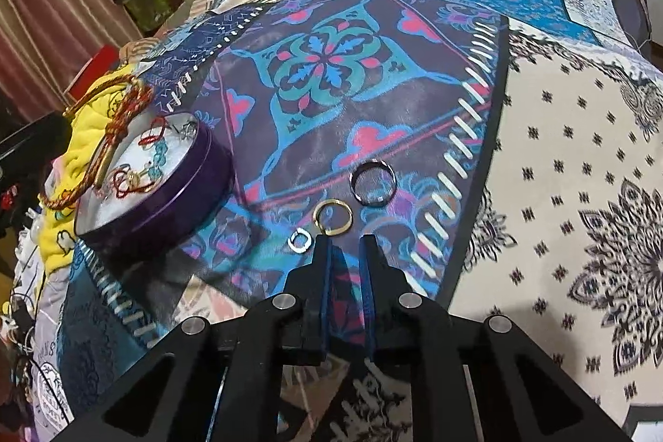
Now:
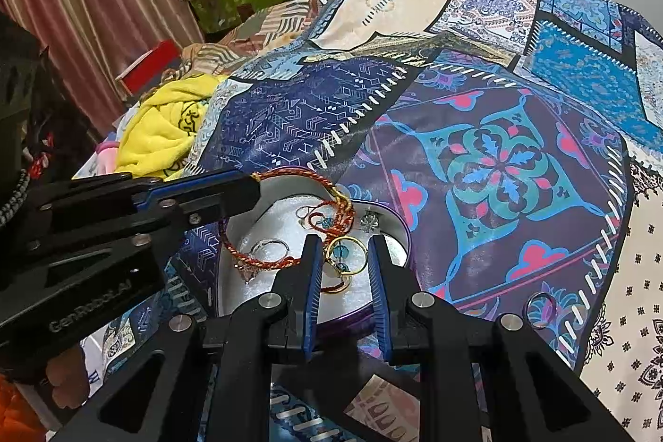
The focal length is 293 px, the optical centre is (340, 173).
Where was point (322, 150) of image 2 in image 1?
[176, 90]
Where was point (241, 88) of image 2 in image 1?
[148, 66]
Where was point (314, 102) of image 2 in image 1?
[182, 56]
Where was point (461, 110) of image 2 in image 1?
[295, 23]
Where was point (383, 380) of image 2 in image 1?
[202, 281]
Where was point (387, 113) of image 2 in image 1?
[230, 45]
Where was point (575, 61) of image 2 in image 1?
out of view
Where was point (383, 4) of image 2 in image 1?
out of view
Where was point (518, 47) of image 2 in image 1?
out of view
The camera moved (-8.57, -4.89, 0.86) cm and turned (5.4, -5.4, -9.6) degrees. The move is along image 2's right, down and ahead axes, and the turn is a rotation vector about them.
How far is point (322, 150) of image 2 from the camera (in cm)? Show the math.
In image 1: (176, 90)
Lens distortion: too large to triangulate
Depth by eye ≈ 20.7 cm
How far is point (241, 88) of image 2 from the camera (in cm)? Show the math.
In image 1: (148, 66)
Lens distortion: too large to triangulate
Depth by eye ≈ 36.9 cm
